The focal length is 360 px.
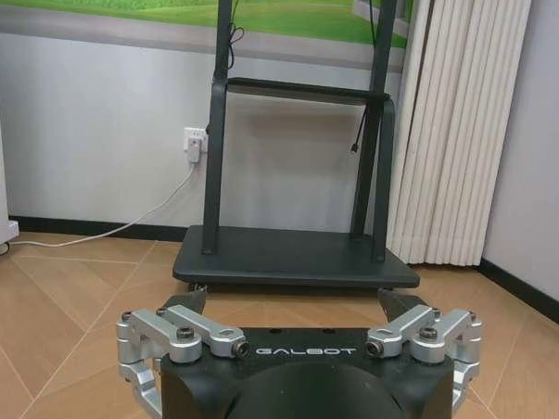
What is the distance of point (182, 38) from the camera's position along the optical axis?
1.245m

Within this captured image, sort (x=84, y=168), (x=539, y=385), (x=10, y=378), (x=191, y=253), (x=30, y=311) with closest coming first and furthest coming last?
1. (x=10, y=378)
2. (x=539, y=385)
3. (x=30, y=311)
4. (x=191, y=253)
5. (x=84, y=168)

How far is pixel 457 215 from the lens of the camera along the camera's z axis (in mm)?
1308

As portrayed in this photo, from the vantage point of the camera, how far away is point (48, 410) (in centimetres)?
57.9

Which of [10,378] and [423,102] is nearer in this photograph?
[10,378]

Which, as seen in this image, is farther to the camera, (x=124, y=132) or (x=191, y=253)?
(x=124, y=132)

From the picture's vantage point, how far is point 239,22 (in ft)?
4.100

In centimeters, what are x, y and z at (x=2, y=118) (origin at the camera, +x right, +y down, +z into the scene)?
(-97.0, -32.0, 125.2)

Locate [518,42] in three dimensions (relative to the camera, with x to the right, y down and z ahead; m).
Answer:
(0.784, -0.549, 1.195)

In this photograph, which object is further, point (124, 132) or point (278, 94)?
point (124, 132)

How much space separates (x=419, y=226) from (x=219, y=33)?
36.80 inches

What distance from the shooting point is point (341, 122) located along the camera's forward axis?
135.4 cm

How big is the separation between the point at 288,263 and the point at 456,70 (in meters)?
0.844

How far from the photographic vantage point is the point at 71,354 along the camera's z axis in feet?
2.342

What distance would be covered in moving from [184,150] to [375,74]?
718 mm

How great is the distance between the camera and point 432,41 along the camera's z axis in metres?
1.174

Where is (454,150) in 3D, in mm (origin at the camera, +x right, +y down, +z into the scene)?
(605, -204, 1257)

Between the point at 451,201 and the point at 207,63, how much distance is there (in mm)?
991

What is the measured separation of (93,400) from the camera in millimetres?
607

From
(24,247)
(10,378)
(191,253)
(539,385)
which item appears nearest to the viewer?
(10,378)

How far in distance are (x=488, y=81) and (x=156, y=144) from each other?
116.6cm

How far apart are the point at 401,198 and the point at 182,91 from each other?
0.864 m

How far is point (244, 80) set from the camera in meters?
0.995
